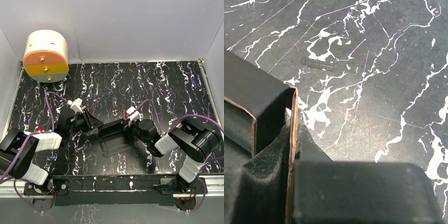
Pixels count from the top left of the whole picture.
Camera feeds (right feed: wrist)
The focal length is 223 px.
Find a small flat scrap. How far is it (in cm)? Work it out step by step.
Position in the image: (317, 64)
Opposite edges: (301, 60), (335, 67)
Apparent size = sqrt((335 - 301)^2 + (67 - 60)^2) = 35 px
Real size ≈ 3.0 cm
Depth = focal length * real size / apparent size = 223 * 3.0 / 35 = 19.1 cm
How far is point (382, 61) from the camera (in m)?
0.204
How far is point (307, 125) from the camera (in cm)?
17.7
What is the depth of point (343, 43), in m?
0.208
